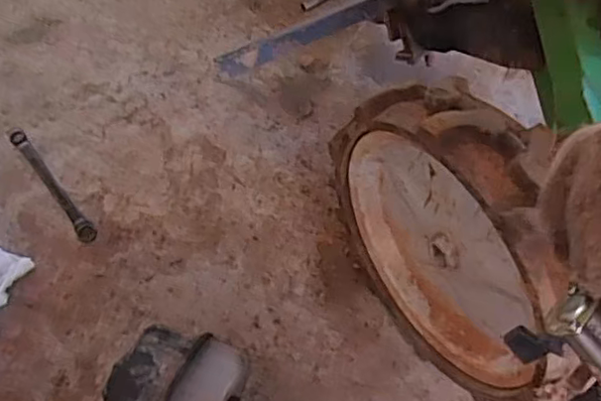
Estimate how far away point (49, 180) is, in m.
0.75
